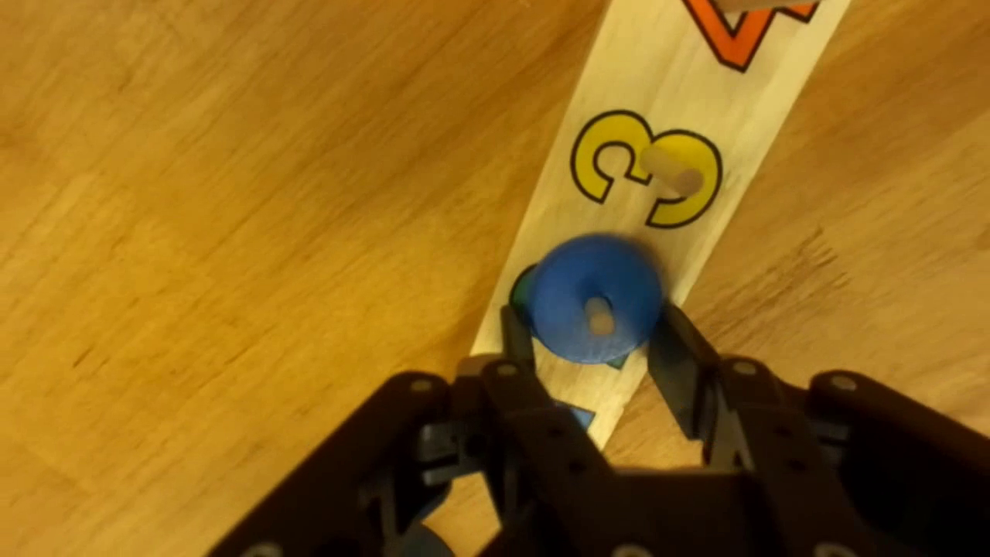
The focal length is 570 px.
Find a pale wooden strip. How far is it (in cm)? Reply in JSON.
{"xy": [657, 93], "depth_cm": 15.6}
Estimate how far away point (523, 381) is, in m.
0.122
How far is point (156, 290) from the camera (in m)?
0.184
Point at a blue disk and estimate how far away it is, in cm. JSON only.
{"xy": [595, 280], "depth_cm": 16.2}
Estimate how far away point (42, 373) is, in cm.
19.7
